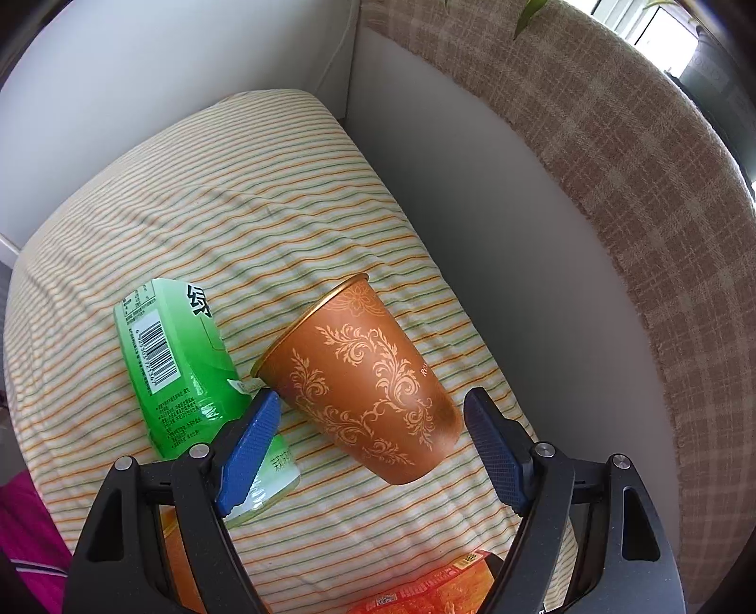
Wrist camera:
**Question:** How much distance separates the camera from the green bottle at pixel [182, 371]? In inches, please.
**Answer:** Estimated at 3.9 in.

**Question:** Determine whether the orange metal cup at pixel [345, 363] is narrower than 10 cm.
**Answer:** Yes.

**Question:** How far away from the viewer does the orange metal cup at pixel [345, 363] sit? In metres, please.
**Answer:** That's 0.105 m.

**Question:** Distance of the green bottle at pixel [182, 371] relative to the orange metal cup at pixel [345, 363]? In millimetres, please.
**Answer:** About 67 mm, straight-line.

